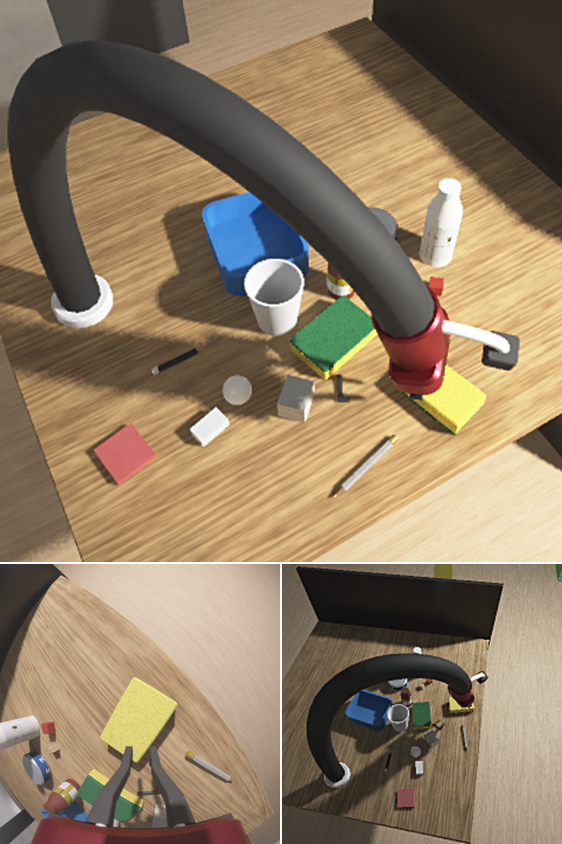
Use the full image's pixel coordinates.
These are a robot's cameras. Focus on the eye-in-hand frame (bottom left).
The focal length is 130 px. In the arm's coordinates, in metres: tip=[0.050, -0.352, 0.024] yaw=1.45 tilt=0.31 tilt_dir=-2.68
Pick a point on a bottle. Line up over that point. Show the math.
Bottle: at (62, 796)
Spot straight below the gripper: (146, 736)
Gap right in the picture ~ -0.152 m
Gap up in the picture ~ -0.136 m
Picture right, in the arm's axes = (cos(yaw), sin(yaw)) = (cos(1.45), sin(1.45)) = (0.121, 0.993)
Picture up, in the arm's axes = (-sin(yaw), cos(yaw)) = (-0.993, 0.121)
Move = gap right * picture right + gap up * picture up = -0.152 * (0.121, 0.993) + (-0.136) * (-0.993, 0.121) = (0.117, -0.167) m
Target = tip + move = (0.050, -0.352) + (0.117, -0.167) = (0.167, -0.519) m
Length of the move = sqrt(0.117**2 + (-0.167)**2) = 0.204 m
Lined up before moving (within 0.02 m)? 0.204 >= 0.02, so no
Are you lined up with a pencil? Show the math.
Pencil: at (208, 766)
Spot straight below the gripper: (146, 736)
Gap right in the picture ~ 0.094 m
Gap up in the picture ~ -0.055 m
Picture right, in the arm's axes = (cos(yaw), sin(yaw)) = (cos(1.45), sin(1.45)) = (0.121, 0.993)
Picture up, in the arm's axes = (-sin(yaw), cos(yaw)) = (-0.993, 0.121)
Move = gap right * picture right + gap up * picture up = 0.094 * (0.121, 0.993) + (-0.055) * (-0.993, 0.121) = (0.066, 0.087) m
Target = tip + move = (0.050, -0.352) + (0.066, 0.087) = (0.116, -0.265) m
Length of the move = sqrt(0.066**2 + 0.087**2) = 0.109 m
Lined up (within 0.02 m)? 0.109 >= 0.02, so no
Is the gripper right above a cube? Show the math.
Cube: at (48, 728)
Spot straight below the gripper: (146, 736)
Gap right in the picture ~ -0.185 m
Gap up in the picture ~ -0.010 m (as if seen from straight overhead; perspective puts the point's pixel above the landing spot)
Picture right, in the arm's axes = (cos(yaw), sin(yaw)) = (cos(1.45), sin(1.45)) = (0.121, 0.993)
Picture up, in the arm's axes = (-sin(yaw), cos(yaw)) = (-0.993, 0.121)
Move = gap right * picture right + gap up * picture up = -0.185 * (0.121, 0.993) + (-0.010) * (-0.993, 0.121) = (-0.012, -0.185) m
Target = tip + move = (0.050, -0.352) + (-0.012, -0.185) = (0.038, -0.537) m
Length of the move = sqrt((-0.012)**2 + (-0.185)**2) = 0.185 m
Lined up (within 0.02 m)? 0.185 >= 0.02, so no
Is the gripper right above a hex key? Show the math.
Hex key: at (149, 792)
Spot straight below the gripper: (146, 736)
Gap right in the picture ~ 0.005 m
Gap up in the picture ~ -0.116 m
Picture right, in the arm's axes = (cos(yaw), sin(yaw)) = (cos(1.45), sin(1.45)) = (0.121, 0.993)
Picture up, in the arm's axes = (-sin(yaw), cos(yaw)) = (-0.993, 0.121)
Move = gap right * picture right + gap up * picture up = 0.005 * (0.121, 0.993) + (-0.116) * (-0.993, 0.121) = (0.116, -0.009) m
Target = tip + move = (0.050, -0.352) + (0.116, -0.009) = (0.166, -0.361) m
Length of the move = sqrt(0.116**2 + (-0.009)**2) = 0.116 m
Lined up (within 0.02 m)? 0.116 >= 0.02, so no
